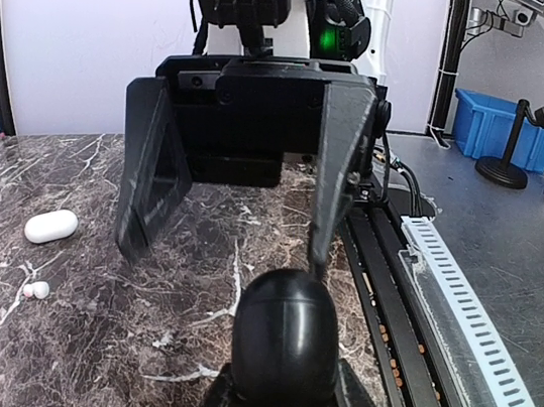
- Where along the depth axis is the surface at [242, 349], counting from the camera?
- 0.066 m
- How far does the surface at [182, 29] sit from the surface at [282, 101]?
- 0.565 m
- So how far away from us is the surface at [469, 216] in this picture?
- 0.435 m
- Tell me how far into the scene the surface at [508, 18] sits, measured from the camera.
- 0.616 m
- If I'm looking through this camera, how far away is the surface at [157, 262]?
- 0.334 m
- Identify the one closer to the camera: the surface at [282, 101] or the surface at [182, 29].
- the surface at [282, 101]
- The surface at [242, 349] and the surface at [508, 18]: distance?
- 0.927 m
- How far away from the viewer does the surface at [82, 324] sit?
- 0.256 m
